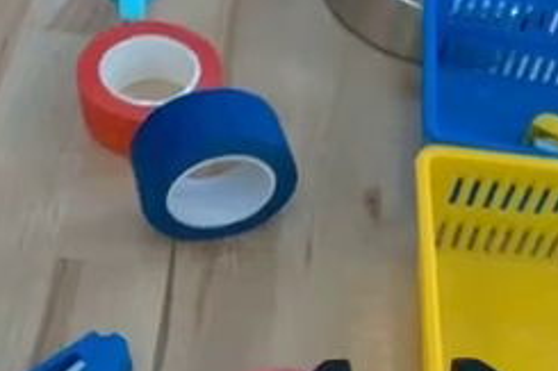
Input: Can I get the width of the blue tape roll near (217, 174)?
[A] 0.056 m
[B] 0.028 m
Output: [A]
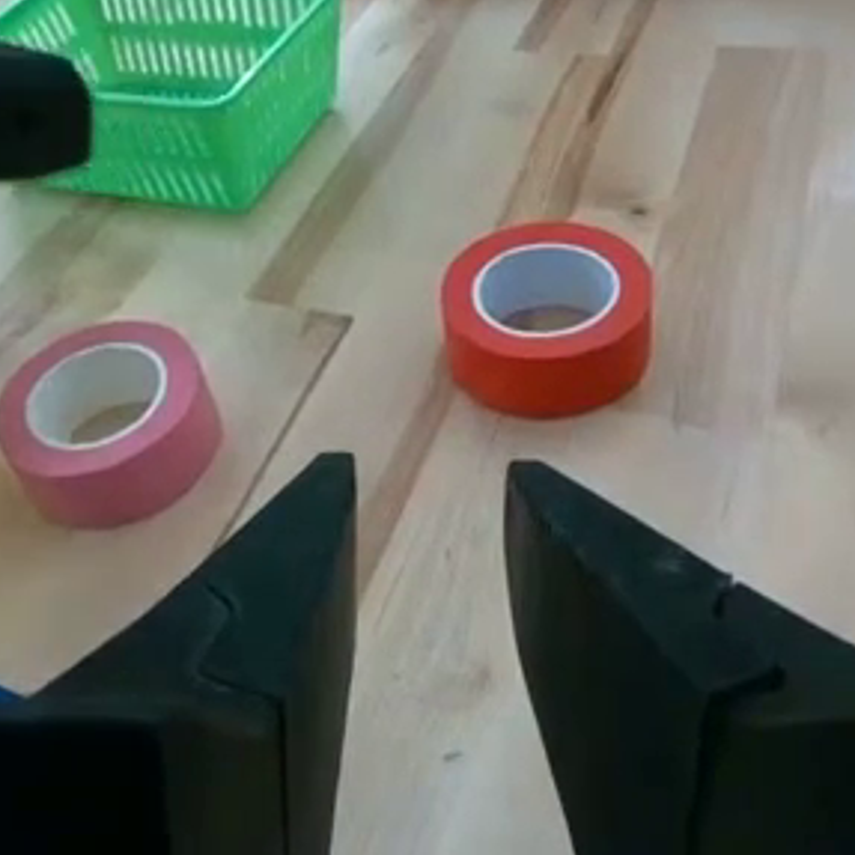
Input: Can I get the width of the pink tape roll near (126, 364)?
[A] 0.014 m
[B] 0.056 m
[C] 0.035 m
[D] 0.022 m
Output: [B]
